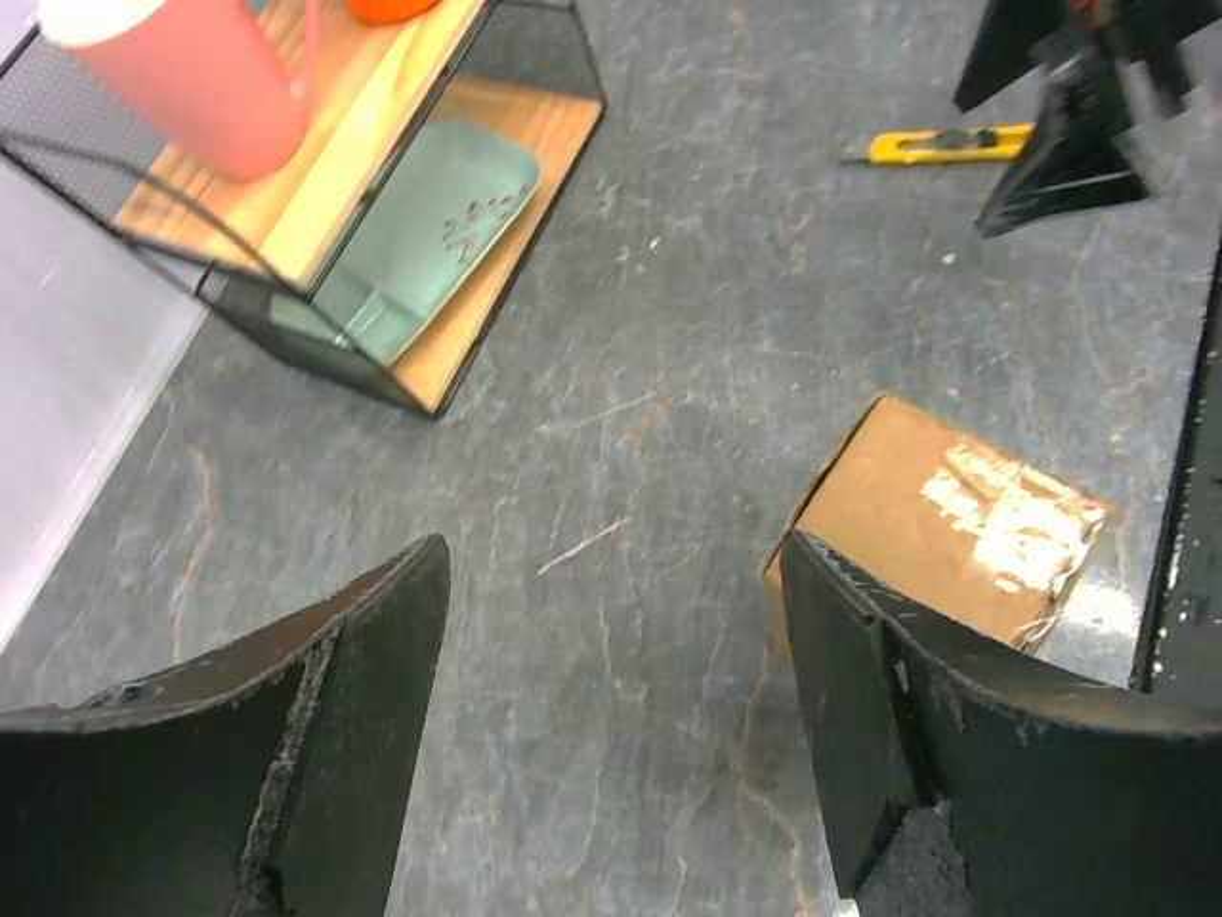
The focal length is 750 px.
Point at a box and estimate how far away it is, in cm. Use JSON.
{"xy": [957, 524], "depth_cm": 21.3}
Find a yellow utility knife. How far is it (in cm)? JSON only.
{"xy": [974, 144], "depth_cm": 51.3}
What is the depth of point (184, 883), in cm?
7.0
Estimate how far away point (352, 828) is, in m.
0.106
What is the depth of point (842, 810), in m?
0.108
